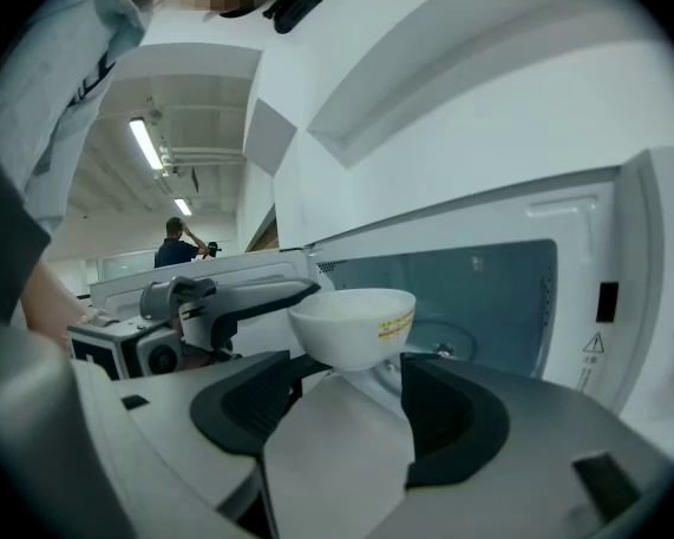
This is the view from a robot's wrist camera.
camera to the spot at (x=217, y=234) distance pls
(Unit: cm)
I'd say 418.4 cm.
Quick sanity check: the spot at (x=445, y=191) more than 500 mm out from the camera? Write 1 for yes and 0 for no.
0
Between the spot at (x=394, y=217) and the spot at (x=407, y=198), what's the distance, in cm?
Roughly 34.5 cm.
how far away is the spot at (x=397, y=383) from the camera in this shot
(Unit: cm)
I'd estimate 20.3 cm.
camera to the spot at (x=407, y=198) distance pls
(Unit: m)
0.427 m or so.
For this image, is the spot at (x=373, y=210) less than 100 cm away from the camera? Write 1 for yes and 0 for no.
1
